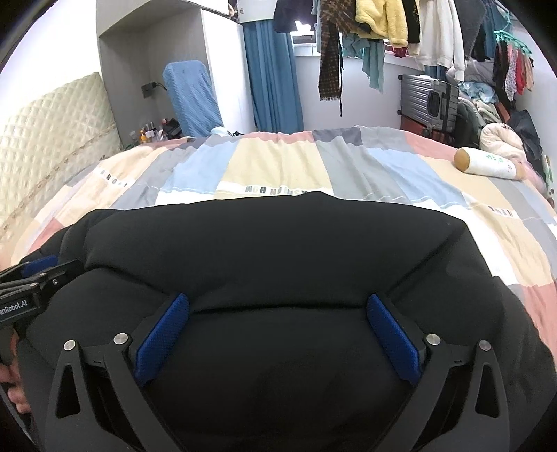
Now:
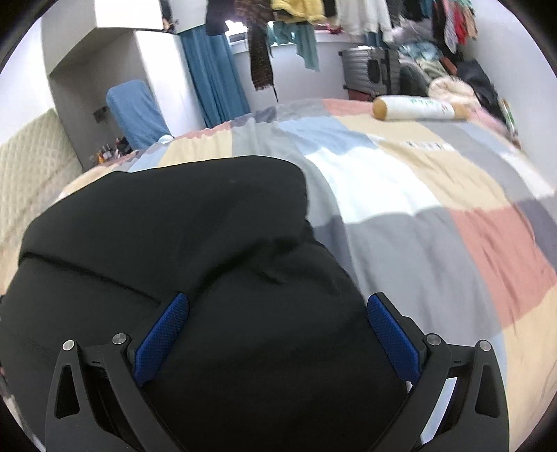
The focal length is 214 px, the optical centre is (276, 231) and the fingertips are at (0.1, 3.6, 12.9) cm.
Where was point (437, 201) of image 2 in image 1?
[514, 278]
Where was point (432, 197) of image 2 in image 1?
[512, 273]
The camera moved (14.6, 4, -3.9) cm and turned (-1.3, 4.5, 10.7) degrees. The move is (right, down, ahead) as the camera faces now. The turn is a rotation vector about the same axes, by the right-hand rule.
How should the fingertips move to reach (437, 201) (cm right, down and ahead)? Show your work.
Match in image 1: (514, 278)
Lens distortion: too large to triangulate
Estimated depth ≈ 23.1 cm
Right of the camera ≈ 22.0 cm
Down from the camera ≈ -4.1 cm
Offset = (right, down, depth) − fingertips = (22.0, -4.1, 23.1) − (0.1, 3.6, 12.9) = (21.9, -7.7, 10.2) cm
Between the fingers? no
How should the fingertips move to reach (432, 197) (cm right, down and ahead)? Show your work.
Match in image 1: (512, 273)
Lens distortion: too large to triangulate
Estimated depth ≈ 23.7 cm
Right of the camera ≈ 21.8 cm
Down from the camera ≈ -4.7 cm
Offset = (right, down, depth) − fingertips = (21.8, -4.7, 23.7) − (0.1, 3.6, 12.9) = (21.7, -8.3, 10.8) cm
Between the fingers? no
